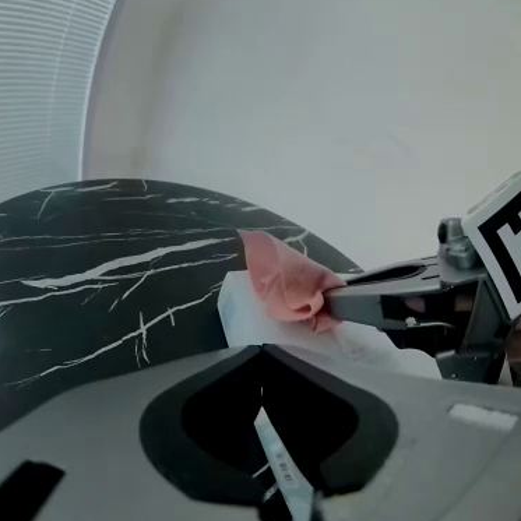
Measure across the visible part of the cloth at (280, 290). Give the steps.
Physical span ≈ 6.3 cm
Edge pixels: (267, 314), (302, 253)
Span in pixels = √((302 - 267)² + (314 - 253)²) = 70 px
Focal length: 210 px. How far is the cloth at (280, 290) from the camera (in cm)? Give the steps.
Distance = focal length × physical span / span in pixels = 210 × 6.3 / 70 = 18.9 cm
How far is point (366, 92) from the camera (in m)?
0.595
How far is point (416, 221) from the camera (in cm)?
66.7
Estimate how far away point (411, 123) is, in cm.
57.4
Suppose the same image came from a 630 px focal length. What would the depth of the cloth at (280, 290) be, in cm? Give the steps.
Distance = focal length × physical span / span in pixels = 630 × 6.3 / 70 = 56.7 cm
